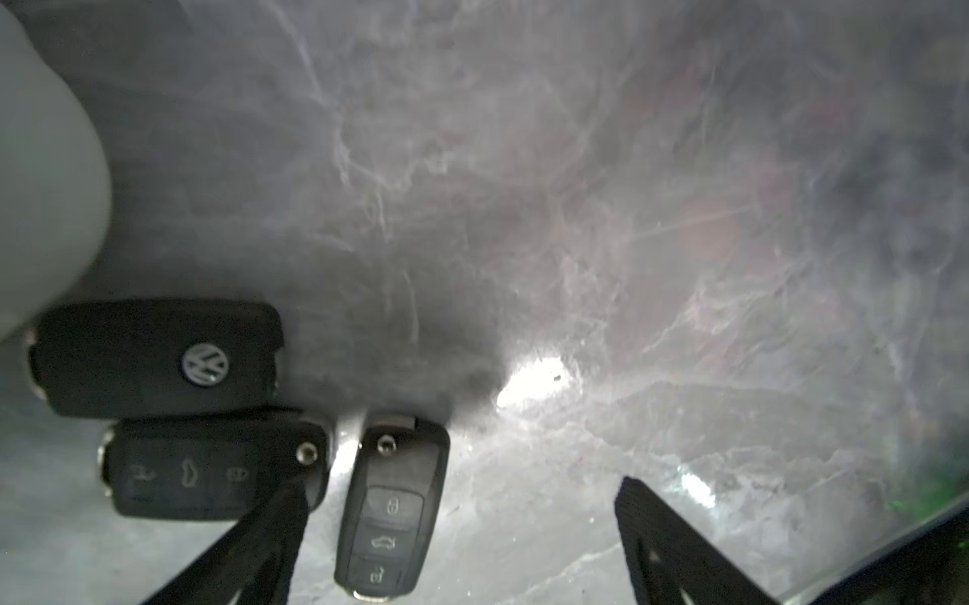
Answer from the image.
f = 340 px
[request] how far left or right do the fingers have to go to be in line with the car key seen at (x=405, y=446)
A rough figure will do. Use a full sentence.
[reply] The left-right offset of the car key seen at (x=405, y=446) with respect to the end effector is 2 cm left.
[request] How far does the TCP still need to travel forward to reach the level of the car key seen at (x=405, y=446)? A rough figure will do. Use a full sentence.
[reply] The forward distance from the fingertips along the gripper's axis to the car key seen at (x=405, y=446) is 2 cm.
